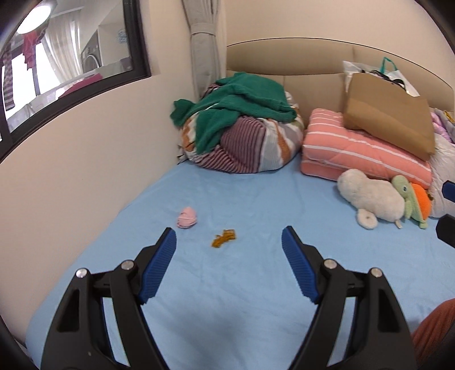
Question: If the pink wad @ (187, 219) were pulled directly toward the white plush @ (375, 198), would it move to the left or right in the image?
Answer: Right.

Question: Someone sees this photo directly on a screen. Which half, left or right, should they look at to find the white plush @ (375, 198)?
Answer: Right.

